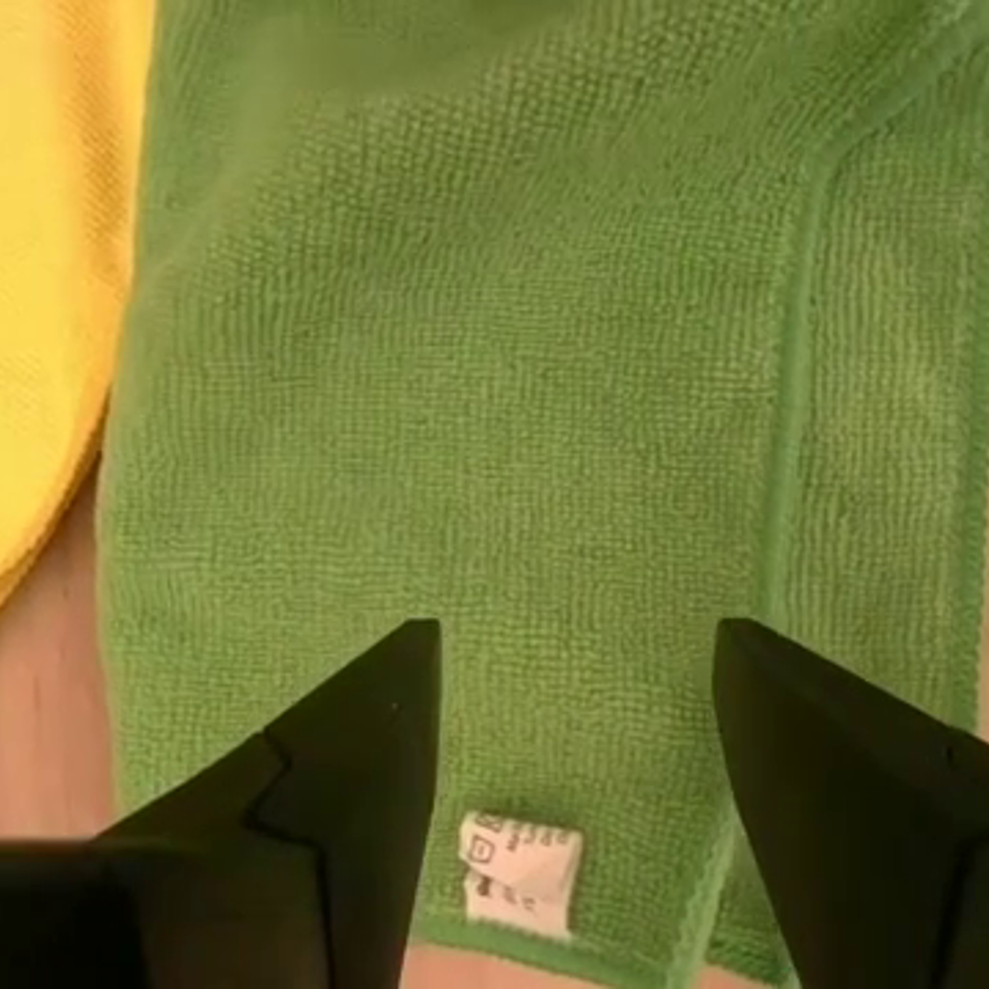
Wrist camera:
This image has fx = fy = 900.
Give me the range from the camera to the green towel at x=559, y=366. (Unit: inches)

6.5

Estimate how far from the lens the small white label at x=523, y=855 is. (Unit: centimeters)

16.8

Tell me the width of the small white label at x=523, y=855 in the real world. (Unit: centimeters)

2.0

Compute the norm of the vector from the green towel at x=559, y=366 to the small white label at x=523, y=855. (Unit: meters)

0.091

